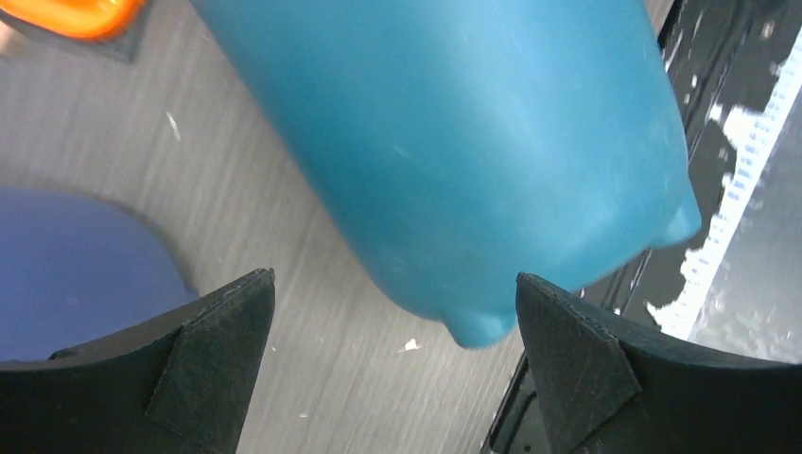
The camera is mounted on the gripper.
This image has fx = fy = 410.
Tool tip moves 80 millimetres along its heading. Still short of the blue container at (x=475, y=115) afterwards?
no
left or right of the gripper, the blue container at (x=475, y=115)?
right
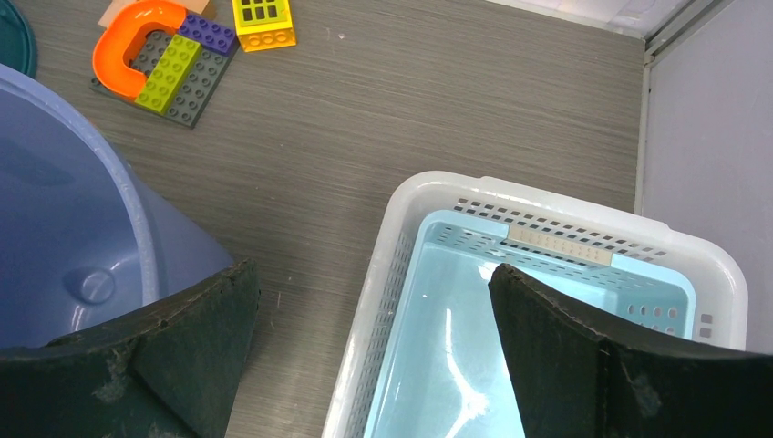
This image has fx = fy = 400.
Tool tip moves 100 millimetres along its heading. Still short of the large blue plastic container at (x=103, y=250) afterwards?
yes
left or right of the gripper, the large blue plastic container at (x=103, y=250)?
left
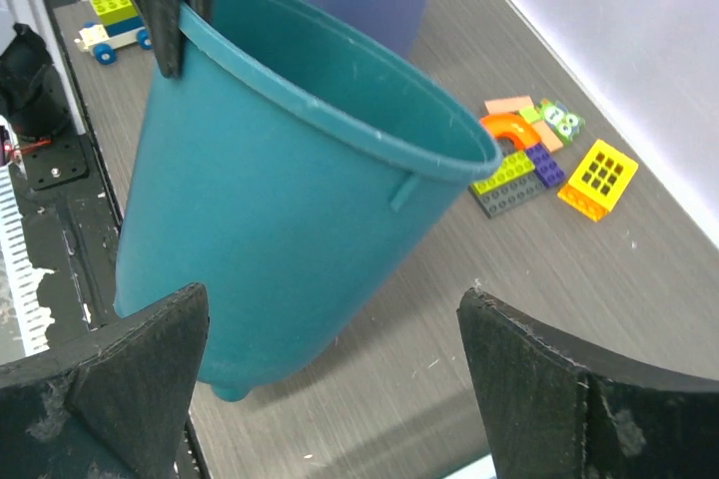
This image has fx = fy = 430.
Tool tip moves 38 millimetres along its heading. Still short of the blue container at (x=313, y=154) afterwards?
yes
left or right of the gripper, the blue container at (x=313, y=154)?
left
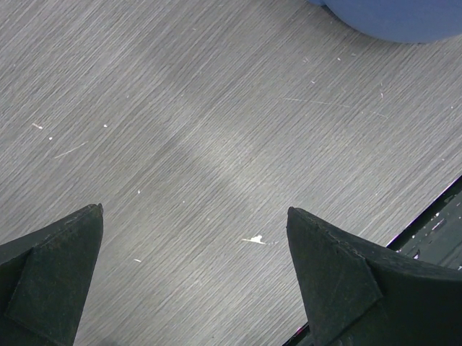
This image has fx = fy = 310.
Tool tip moves 70 millimetres along its heading. Still short of the blue container at (x=398, y=21) afterwards?
yes
left or right of the gripper, the blue container at (x=398, y=21)?
right
